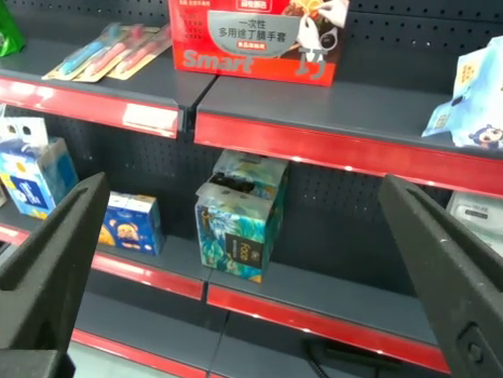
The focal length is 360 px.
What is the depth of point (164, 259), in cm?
73.9
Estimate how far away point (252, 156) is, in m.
0.695
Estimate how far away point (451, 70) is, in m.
0.528
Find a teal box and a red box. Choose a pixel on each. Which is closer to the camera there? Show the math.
Teal box: pixel (34, 167), depth: about 69.1 cm
Red box: pixel (269, 39), depth: about 46.9 cm
Compare the depths: 46.9 < 69.1
Answer: red box
